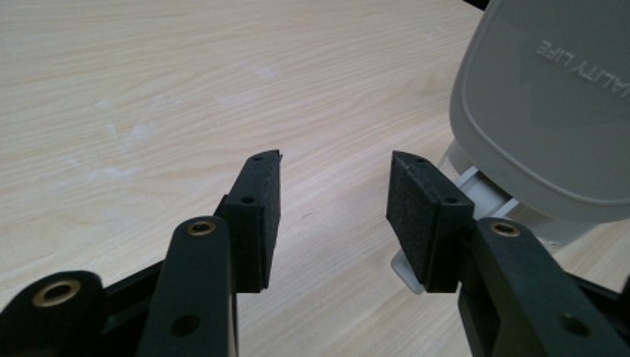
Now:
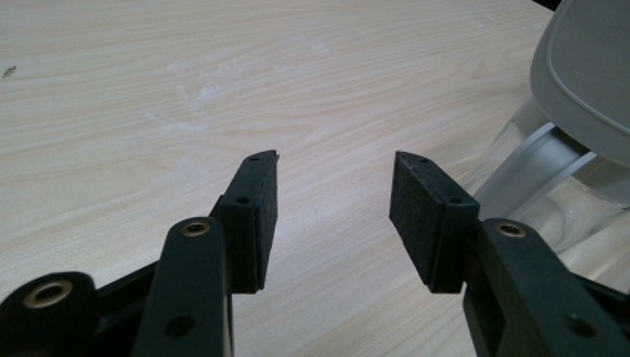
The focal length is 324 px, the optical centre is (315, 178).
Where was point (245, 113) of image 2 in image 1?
[181, 152]
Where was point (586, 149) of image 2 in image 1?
[509, 195]
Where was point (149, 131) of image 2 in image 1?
[70, 181]
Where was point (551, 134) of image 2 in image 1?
[478, 177]
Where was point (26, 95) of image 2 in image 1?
out of view
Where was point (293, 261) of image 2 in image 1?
hidden
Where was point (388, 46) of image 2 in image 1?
[337, 66]
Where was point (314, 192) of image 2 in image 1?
hidden
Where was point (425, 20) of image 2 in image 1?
[375, 35]
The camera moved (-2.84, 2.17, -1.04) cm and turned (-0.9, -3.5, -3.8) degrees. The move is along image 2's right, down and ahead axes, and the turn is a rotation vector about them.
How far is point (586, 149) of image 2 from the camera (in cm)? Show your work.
Match in image 1: (509, 195)
Lens distortion: small
Corrected for the turn = (509, 195) rotated by (0.9, 3.5, 3.8) degrees = (535, 204)
Parallax in y = 204 − 149 = 55 px
Pixels from centre = 204 − 178 = 26 px
Depth = (focal length × move down − pixels from centre × move ahead) / parallax = (324 × 2.17 − 26 × (-1.04)) / 55 = (703.08 − (-27.04)) / 55 = 730.12 / 55 = 13.3 cm
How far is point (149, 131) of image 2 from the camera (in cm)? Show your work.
Match in image 1: (70, 181)
Lens distortion: small
Corrected for the turn = (70, 181) rotated by (0.9, 3.5, 3.8) degrees = (100, 161)
Parallax in x = 100 − 149 = -49 px
Pixels from centre = 100 − 315 = -215 px
Depth = (focal length × move right − pixels from centre × move ahead) / parallax = (324 × (-2.84) − (-215) × (-1.04)) / (-49) = (-920.16 − 223.6) / (-49) = -1143.76 / (-49) = 23.3 cm
